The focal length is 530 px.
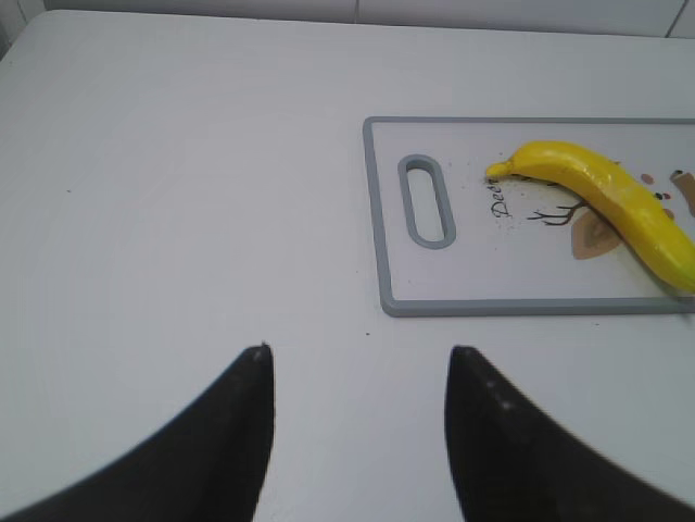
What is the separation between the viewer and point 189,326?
1.252 feet

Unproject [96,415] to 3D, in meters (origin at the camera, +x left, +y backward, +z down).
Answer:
(0.161, -0.339, 0.107)

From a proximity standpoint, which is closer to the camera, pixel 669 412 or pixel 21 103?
pixel 669 412

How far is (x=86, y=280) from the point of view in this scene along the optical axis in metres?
0.403

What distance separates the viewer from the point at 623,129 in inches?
21.12

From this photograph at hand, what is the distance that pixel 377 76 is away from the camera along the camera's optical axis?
0.588 meters

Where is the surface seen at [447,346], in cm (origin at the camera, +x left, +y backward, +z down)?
(-7.0, -38.2, 7.2)

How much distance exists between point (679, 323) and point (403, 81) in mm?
353

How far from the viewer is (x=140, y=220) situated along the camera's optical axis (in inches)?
17.41

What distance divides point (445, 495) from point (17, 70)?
0.580m

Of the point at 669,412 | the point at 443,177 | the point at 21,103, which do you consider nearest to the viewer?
the point at 669,412

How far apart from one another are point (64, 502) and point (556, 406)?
13.73 inches

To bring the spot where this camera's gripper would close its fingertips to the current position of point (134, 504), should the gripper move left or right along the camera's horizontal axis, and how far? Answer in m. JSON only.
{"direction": "left", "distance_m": 0.028}

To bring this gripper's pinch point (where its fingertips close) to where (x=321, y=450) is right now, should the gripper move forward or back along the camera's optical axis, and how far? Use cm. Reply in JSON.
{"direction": "forward", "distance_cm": 21.2}

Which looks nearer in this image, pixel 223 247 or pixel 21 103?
pixel 223 247

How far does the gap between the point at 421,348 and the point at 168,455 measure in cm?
31.7

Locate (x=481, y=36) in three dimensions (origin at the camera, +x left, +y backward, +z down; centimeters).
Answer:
(-15.8, -64.8, -25.3)

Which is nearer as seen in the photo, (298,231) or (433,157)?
(298,231)

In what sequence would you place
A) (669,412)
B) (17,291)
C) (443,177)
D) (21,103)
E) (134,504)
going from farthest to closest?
1. (21,103)
2. (443,177)
3. (17,291)
4. (669,412)
5. (134,504)

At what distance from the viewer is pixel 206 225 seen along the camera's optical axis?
0.442 m

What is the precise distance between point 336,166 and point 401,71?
173 millimetres

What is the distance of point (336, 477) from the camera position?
1.058 feet

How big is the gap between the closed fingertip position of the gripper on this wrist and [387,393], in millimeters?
248

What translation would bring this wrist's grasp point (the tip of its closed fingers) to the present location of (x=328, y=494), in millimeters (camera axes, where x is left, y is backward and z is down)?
(15, -196, 114)

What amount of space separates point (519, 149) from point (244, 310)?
27.7 cm

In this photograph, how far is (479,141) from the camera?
0.516 m

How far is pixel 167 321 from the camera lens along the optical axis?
0.384 meters
